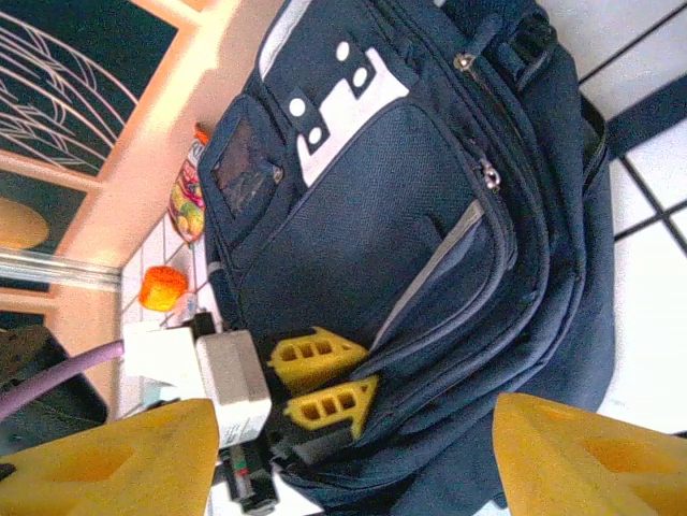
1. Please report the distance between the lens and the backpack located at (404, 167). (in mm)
Estimated at 268 millimeters.
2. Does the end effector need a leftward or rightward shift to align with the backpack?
Right.
